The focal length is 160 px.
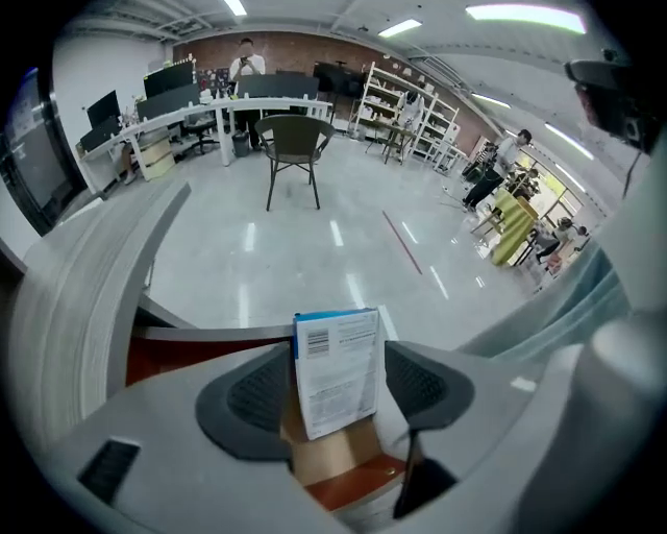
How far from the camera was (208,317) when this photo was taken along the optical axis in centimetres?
64.9

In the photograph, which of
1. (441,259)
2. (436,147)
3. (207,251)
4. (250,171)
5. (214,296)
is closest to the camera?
(214,296)

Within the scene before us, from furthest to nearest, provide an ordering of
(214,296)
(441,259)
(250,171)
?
(250,171), (441,259), (214,296)

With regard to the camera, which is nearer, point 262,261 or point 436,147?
point 262,261

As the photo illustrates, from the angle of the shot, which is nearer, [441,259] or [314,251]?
[314,251]

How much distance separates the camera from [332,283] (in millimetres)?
915

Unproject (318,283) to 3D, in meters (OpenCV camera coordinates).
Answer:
(-0.105, 0.095, 0.894)

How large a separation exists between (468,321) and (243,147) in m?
3.08

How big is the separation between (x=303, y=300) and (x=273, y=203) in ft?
2.95

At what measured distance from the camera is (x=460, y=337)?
2.829 ft

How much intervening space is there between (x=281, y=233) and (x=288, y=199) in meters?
0.43

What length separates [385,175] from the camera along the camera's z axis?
2140mm

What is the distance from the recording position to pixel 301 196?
1.36 meters

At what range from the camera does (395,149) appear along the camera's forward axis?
9.906ft

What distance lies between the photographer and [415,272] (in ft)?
3.62

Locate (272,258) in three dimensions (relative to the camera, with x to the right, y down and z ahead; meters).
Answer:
(-0.394, -0.052, 0.928)

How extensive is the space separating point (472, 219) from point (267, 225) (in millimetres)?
2993

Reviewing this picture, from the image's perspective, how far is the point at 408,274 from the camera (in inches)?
42.22

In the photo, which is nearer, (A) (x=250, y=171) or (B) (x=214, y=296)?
(B) (x=214, y=296)

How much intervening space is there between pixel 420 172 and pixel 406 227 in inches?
95.30

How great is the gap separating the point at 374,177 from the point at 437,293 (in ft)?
5.69

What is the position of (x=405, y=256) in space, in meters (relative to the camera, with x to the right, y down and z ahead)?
(0.543, -0.083, 1.183)

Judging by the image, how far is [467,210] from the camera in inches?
86.69
